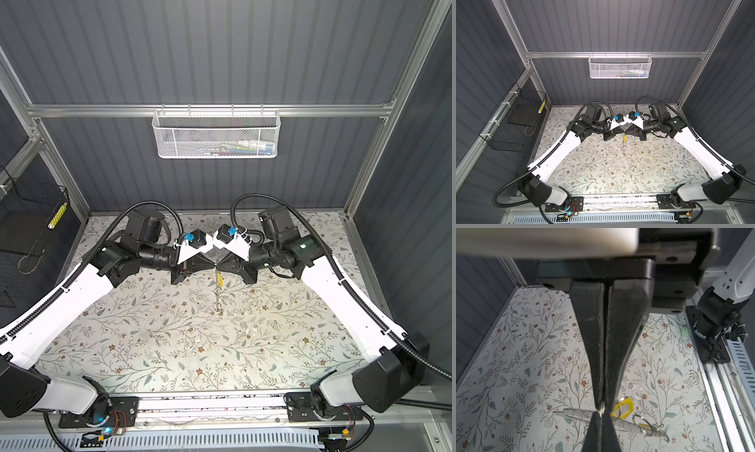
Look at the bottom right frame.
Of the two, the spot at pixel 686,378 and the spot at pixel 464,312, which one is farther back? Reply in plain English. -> The spot at pixel 464,312, I'd say.
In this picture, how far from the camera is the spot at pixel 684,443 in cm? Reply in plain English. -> Its depth is about 33.6 centimetres.
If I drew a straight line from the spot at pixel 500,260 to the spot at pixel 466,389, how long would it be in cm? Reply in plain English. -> Roughly 51.1 centimetres in a straight line.
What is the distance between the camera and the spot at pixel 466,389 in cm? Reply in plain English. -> Around 44.3 centimetres.
